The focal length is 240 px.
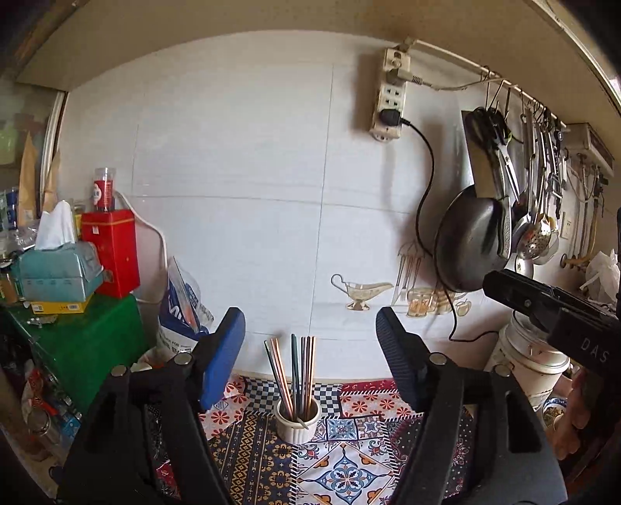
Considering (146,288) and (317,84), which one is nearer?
(317,84)

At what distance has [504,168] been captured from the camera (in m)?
0.317

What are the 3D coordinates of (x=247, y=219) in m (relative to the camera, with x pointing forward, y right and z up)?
(0.454, -0.125, 0.060)

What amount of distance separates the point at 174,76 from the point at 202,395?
60.7cm

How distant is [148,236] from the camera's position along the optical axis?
45.8cm

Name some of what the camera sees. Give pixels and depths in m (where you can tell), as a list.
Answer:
- small white cup (297,427): 0.351 m
- chopsticks (296,373): 0.449 m
- hanging ladles (538,233)
- patterned cloth (342,466)

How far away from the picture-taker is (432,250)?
0.465m

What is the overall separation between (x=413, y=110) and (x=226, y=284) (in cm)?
53.9

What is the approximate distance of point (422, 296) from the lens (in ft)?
1.627

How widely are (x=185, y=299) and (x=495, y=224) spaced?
60.3 centimetres

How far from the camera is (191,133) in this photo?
408 mm

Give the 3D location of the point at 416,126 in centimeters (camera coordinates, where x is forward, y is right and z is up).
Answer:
(40.3, 21.3, 25.0)

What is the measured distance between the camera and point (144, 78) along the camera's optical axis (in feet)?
1.190

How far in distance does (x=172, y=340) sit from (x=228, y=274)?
0.602ft

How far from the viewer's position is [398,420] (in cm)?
44.6

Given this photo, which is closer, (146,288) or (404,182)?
(404,182)

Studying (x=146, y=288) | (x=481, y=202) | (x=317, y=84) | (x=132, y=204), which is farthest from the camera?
(x=146, y=288)

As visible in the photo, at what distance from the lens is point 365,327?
51.3cm
